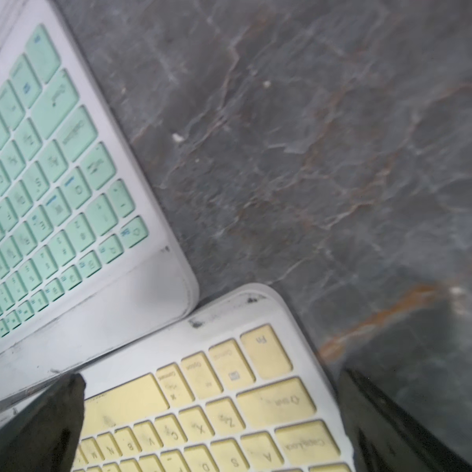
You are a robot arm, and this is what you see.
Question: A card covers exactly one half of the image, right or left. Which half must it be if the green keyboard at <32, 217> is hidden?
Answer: left

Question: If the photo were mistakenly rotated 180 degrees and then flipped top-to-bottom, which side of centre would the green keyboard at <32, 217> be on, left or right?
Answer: right

